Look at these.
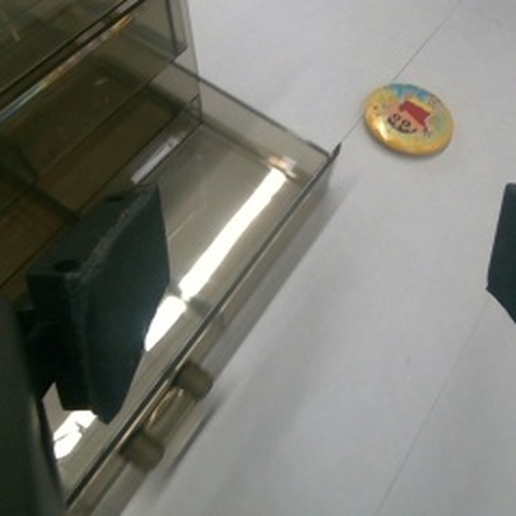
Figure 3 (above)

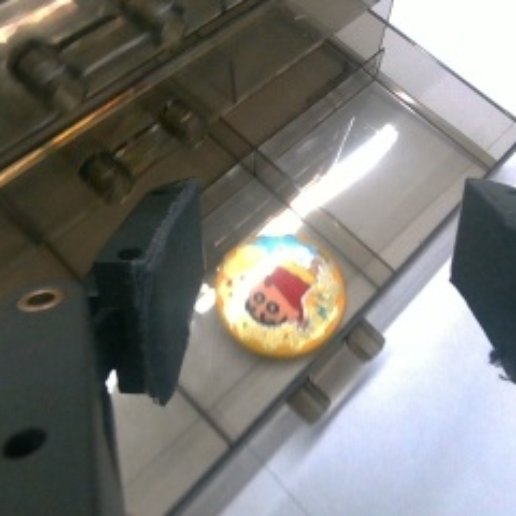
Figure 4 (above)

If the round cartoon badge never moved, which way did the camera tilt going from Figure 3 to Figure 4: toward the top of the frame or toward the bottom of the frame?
toward the top of the frame
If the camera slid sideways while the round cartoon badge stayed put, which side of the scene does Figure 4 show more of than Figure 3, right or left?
right
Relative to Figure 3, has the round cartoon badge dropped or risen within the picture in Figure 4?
dropped
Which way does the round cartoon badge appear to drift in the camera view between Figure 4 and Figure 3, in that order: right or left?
right
